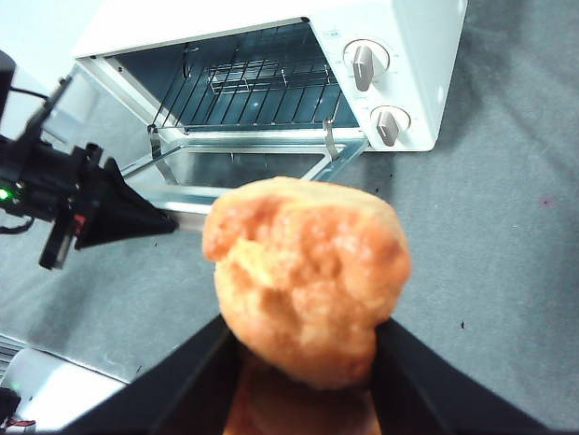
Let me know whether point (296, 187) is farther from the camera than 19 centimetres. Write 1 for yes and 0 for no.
0

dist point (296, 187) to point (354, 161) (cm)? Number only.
38.4

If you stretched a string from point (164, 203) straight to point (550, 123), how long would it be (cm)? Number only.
39.4

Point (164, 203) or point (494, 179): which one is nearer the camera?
point (494, 179)

